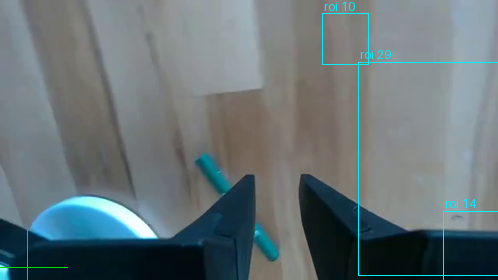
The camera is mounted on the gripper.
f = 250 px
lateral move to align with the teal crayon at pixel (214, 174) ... 0.03 m to the left.
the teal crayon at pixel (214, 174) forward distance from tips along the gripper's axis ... 0.03 m.
